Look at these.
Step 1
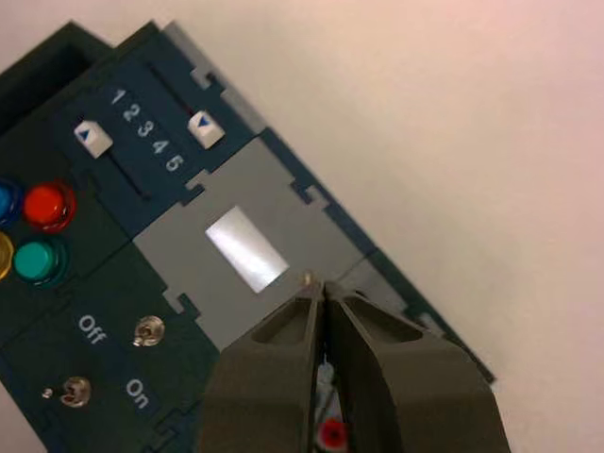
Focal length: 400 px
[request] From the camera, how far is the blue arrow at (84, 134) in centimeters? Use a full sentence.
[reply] As far as I can tell, the blue arrow at (84, 134) is 23.5 cm from the camera.
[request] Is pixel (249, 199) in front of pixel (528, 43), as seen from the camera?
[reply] Yes.
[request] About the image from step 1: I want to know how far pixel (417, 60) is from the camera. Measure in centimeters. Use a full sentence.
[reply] The distance between the camera and pixel (417, 60) comes out to 34.2 cm.
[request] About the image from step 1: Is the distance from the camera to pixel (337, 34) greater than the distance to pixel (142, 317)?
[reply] Yes.
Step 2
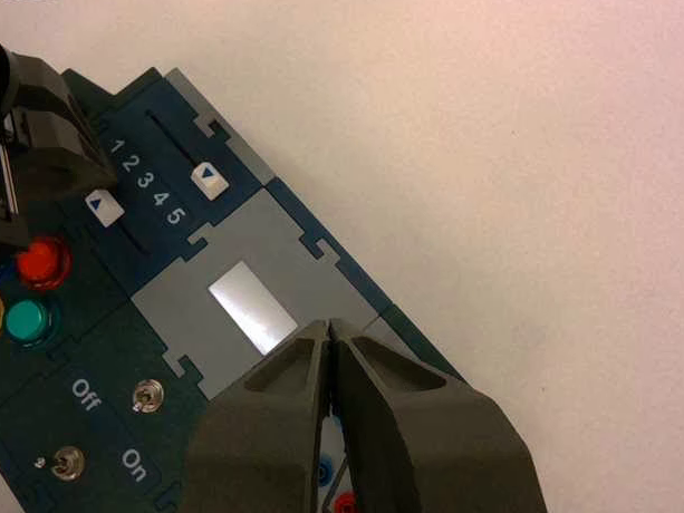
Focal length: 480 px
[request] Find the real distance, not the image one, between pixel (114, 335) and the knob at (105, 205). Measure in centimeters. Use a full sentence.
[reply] The estimated distance from the knob at (105, 205) to pixel (114, 335) is 7.5 cm.
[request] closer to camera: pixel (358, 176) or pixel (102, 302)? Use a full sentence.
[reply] Out of pixel (358, 176) and pixel (102, 302), closest to the camera is pixel (102, 302).
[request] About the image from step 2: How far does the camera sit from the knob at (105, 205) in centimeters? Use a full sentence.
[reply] The knob at (105, 205) lies at roughly 26.3 cm from the camera.
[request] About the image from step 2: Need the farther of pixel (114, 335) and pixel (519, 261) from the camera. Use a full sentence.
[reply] Between pixel (519, 261) and pixel (114, 335), the one that lies farther from the camera is pixel (519, 261).
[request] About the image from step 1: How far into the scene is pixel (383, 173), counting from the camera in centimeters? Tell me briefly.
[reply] Pixel (383, 173) lies at roughly 32.6 cm from the camera.
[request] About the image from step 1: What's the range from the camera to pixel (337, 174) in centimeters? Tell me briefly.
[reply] From the lens, pixel (337, 174) is about 32.7 cm away.
